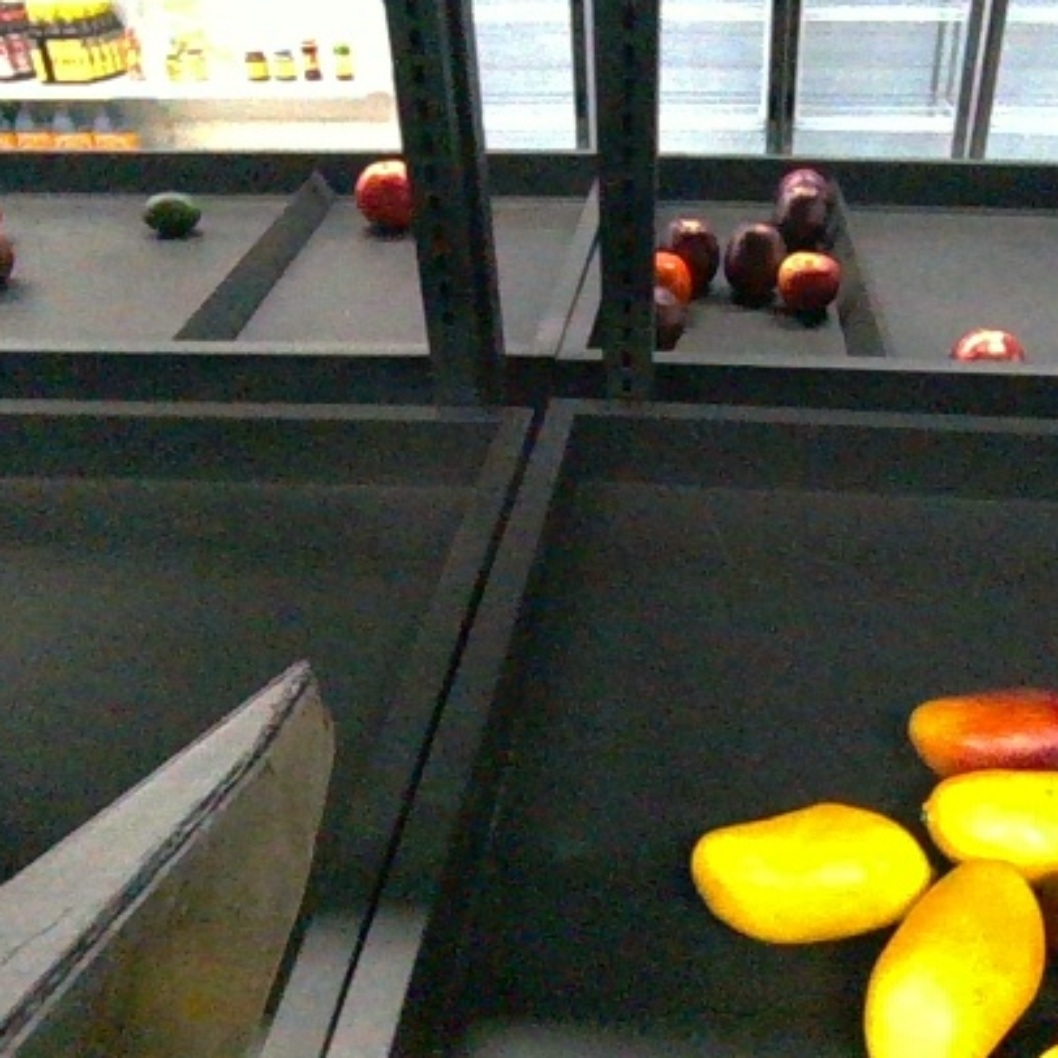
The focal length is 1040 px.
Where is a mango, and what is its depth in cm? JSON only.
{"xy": [814, 874], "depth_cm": 51.9}
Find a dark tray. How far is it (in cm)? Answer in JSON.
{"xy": [728, 600], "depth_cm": 77.0}
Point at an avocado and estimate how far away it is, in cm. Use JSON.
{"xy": [170, 212], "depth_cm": 150.9}
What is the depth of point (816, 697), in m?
0.681
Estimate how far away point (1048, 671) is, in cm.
70.1
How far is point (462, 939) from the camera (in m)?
0.534
